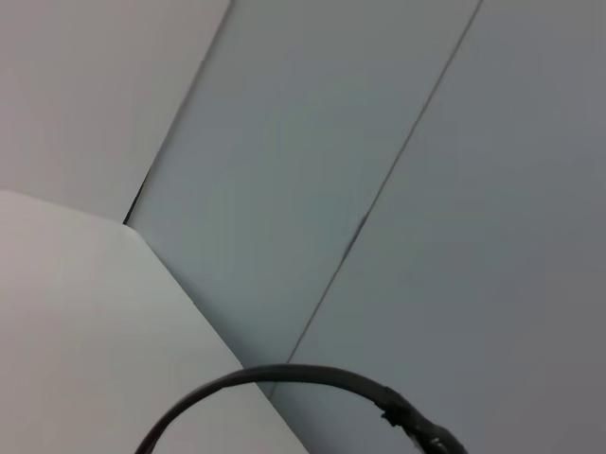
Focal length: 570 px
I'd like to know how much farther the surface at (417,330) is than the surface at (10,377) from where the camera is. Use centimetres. 8.0
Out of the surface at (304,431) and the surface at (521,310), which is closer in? surface at (521,310)
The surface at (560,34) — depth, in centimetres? 45.0
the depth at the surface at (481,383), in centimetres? 42.7
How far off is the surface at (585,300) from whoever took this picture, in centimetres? 38.7
